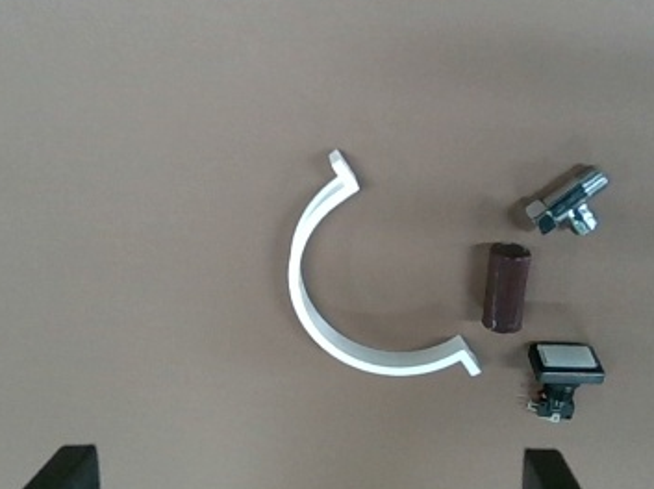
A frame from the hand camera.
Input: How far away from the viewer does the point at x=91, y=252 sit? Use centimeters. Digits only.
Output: 53.3
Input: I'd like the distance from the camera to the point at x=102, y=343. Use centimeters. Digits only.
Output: 56.1
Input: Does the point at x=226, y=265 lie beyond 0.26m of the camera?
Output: Yes.
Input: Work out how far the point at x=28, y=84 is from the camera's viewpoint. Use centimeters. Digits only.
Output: 48.7
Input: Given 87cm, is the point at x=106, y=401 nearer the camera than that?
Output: Yes.
